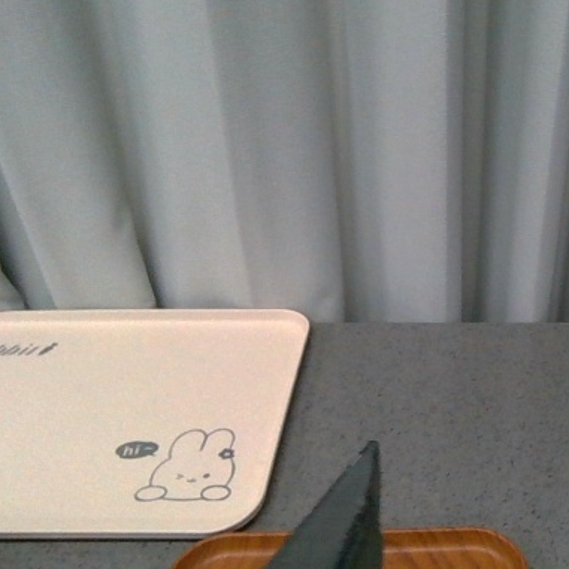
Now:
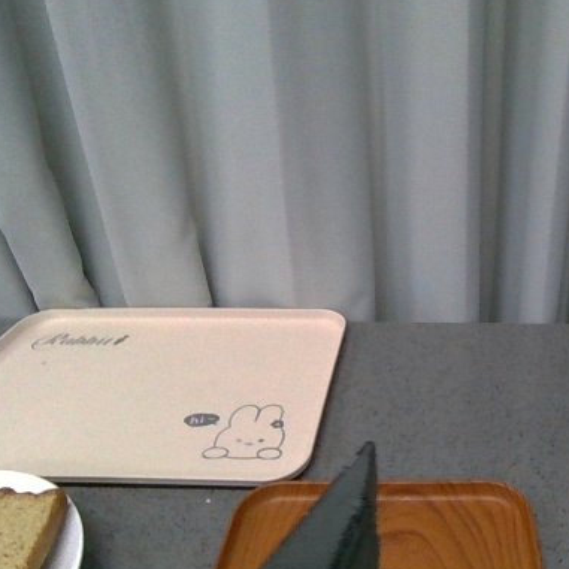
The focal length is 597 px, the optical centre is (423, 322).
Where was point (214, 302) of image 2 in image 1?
[157, 301]
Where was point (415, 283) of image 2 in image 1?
[389, 279]
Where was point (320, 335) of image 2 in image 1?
[279, 339]
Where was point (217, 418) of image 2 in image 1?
[155, 448]
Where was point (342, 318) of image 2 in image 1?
[305, 320]
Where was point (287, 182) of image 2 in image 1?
[235, 165]
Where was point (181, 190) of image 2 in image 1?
[111, 174]
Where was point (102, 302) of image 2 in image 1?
[27, 303]
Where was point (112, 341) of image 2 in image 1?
[37, 350]
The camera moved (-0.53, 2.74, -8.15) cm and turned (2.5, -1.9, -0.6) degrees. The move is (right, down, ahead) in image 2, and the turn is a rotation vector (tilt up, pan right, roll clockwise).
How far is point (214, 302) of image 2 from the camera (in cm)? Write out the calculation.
In image 1: (157, 301)
Lens distortion: small
With the camera's turn undone = (157, 301) rotated by (-2.5, 1.9, 0.6) degrees = (181, 325)
Parallax in x = 181 - 214 = -33 px
Pixels from centre = 181 - 423 = -242 px
Depth = (focal length * move right - pixels from centre * move ahead) / parallax = (597 * (-0.53) - (-242) * (-8.15)) / (-33) = (-316.41 - 1972.3) / (-33) = -2288.71 / (-33) = 69.4 cm
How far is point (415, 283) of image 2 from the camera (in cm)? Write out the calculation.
In image 1: (389, 279)
Lens distortion: small
With the camera's turn undone = (389, 279) rotated by (-2.5, 1.9, 0.6) degrees = (409, 305)
Parallax in y = 305 - 283 = 22 px
Pixels from centre = 305 - 322 = -17 px
Depth = (focal length * move down - pixels from centre * move ahead) / parallax = (597 * 2.74 - (-17) * (-8.15)) / 22 = (1635.78 - 138.55) / 22 = 1497.23 / 22 = 68.1 cm
